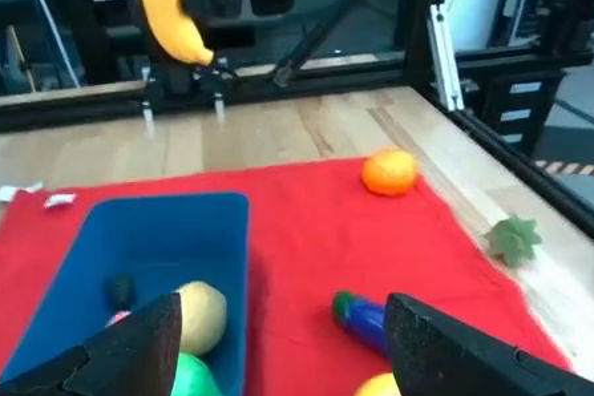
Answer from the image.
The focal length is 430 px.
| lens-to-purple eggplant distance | 28.6 cm |
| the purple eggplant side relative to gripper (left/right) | right |
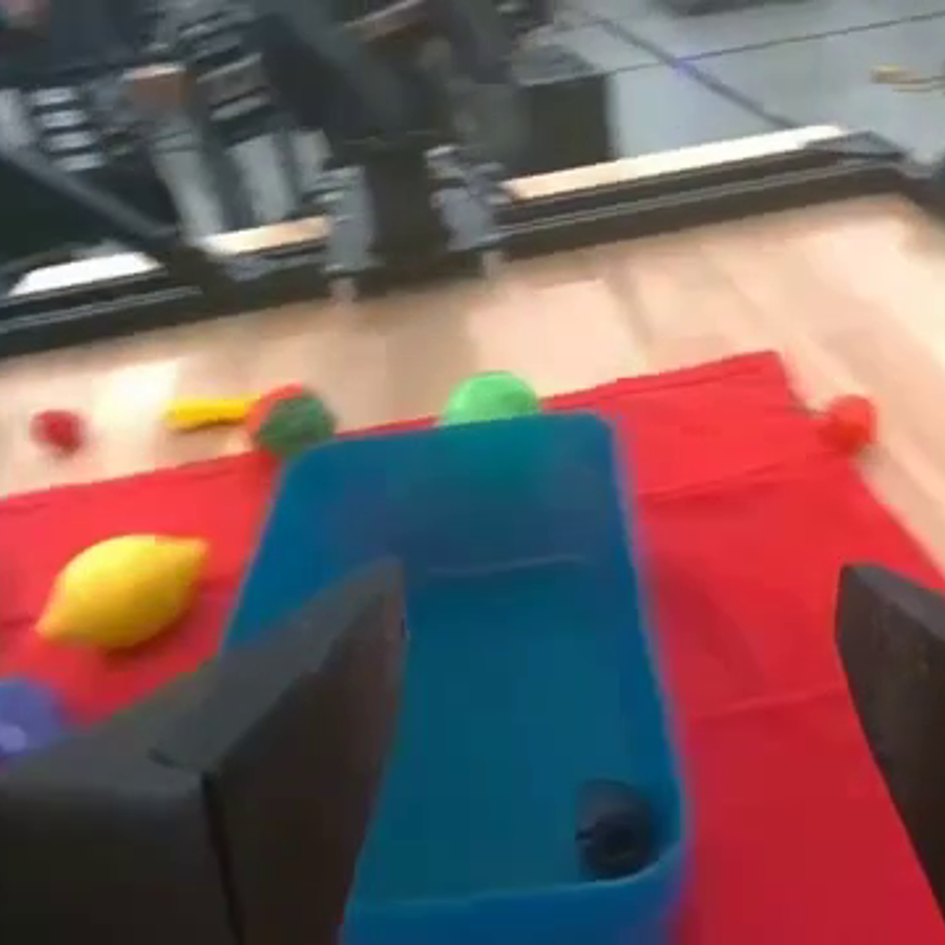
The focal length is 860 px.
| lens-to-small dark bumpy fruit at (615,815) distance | 24.8 cm |
